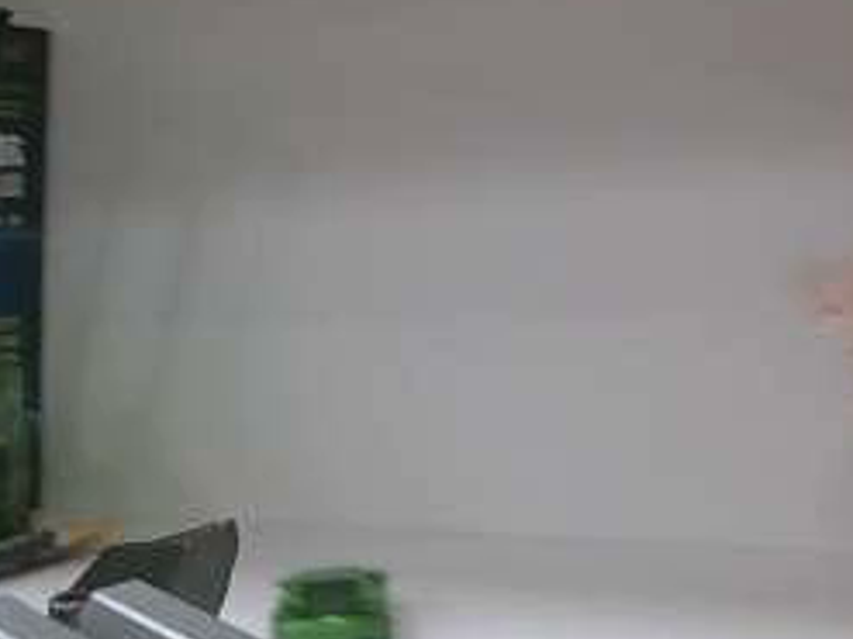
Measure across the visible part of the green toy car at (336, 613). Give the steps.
Real size ≈ 3.7 cm
Opposite edges: (274, 613), (388, 613)
Apparent size = 388 - 274 = 114 px
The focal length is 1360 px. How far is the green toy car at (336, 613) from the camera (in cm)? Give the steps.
Distance = focal length · real size / apparent size = 1360 · 3.7 / 114 = 44.1 cm
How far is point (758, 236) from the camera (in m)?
0.547
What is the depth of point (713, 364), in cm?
55.8
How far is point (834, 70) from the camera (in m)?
0.531
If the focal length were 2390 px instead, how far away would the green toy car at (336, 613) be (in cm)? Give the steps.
Distance = focal length · real size / apparent size = 2390 · 3.7 / 114 = 77.6 cm
